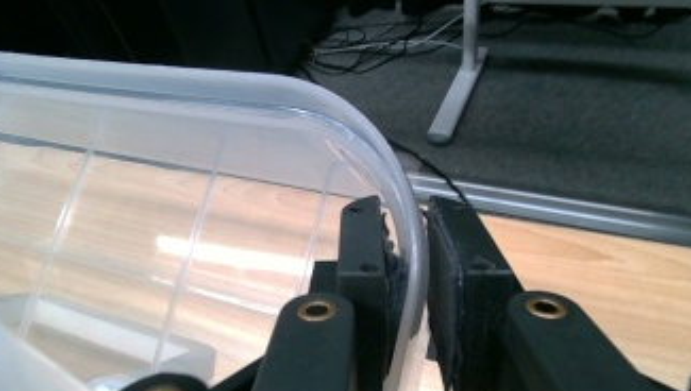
how far away is the point at <564, 100> from the point at <475, 311>
(in millimeters) Leave out the unit. Answer: 1492
How far from the camera would you say the point at <543, 368> is in millimeters? Leave out the unit. Answer: 57
Where along the depth axis is the point at <524, 247>, counting from the camera in millimeters? Leave out the unit. Answer: 285
Tell me the distance from the camera to the point at <470, 69>. (in millimeters) Leave out the unit. Answer: 1505
camera to the point at <549, 239> distance pls
(in millimeters) Leave out the unit. Answer: 287
Tell me how far into the scene the point at <564, 100> sits, measured from the camera. (in millimeters) Leave out the unit. Answer: 1382
For the point at <653, 26> and the point at <475, 311>, which is farther from the camera? Answer: point at <653, 26>
